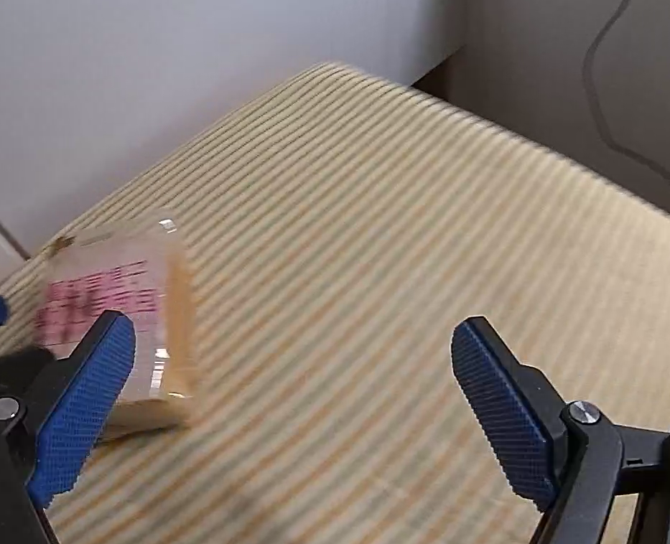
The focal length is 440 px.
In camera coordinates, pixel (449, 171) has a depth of 26.5 centimetres.
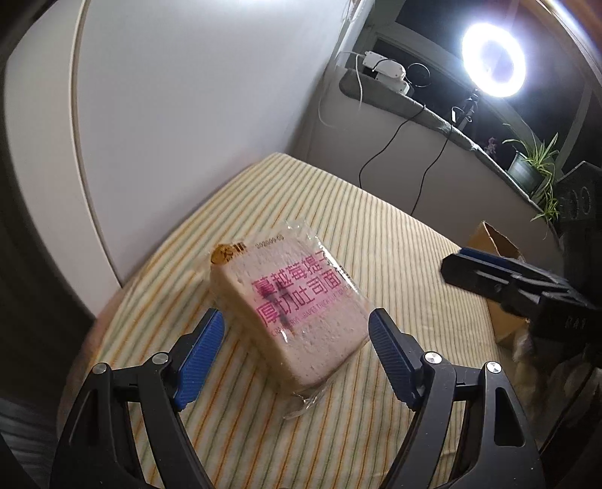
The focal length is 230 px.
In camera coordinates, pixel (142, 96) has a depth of 9.5 centimetres.
